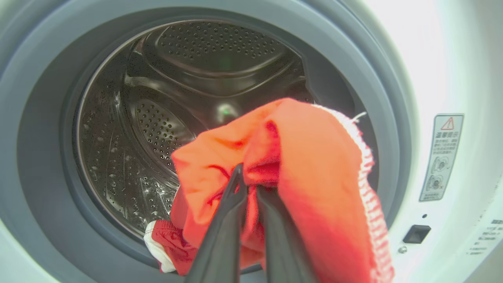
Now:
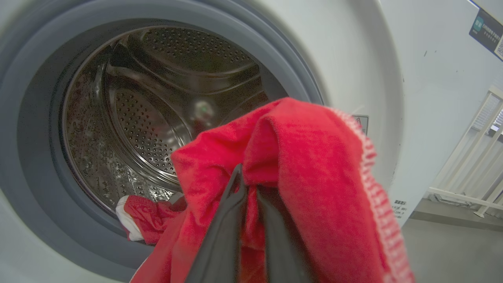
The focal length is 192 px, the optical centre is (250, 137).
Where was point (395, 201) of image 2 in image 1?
[492, 221]
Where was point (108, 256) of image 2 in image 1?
out of view
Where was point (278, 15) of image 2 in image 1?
out of view
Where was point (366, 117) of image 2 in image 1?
[461, 115]
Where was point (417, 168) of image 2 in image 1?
out of view
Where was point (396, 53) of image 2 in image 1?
out of view
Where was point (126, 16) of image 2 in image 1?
[129, 15]
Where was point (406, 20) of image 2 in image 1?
out of view
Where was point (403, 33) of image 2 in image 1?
out of view
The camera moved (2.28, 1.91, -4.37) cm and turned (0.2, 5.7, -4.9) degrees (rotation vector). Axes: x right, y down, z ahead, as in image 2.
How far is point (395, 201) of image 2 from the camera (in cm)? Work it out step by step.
Match in image 1: (492, 221)
Lens distortion: too large to triangulate
Estimated depth ≈ 22.0 cm
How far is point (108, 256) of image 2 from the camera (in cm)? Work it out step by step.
Match in image 1: out of view, so can't triangulate
Estimated depth ≈ 22.7 cm
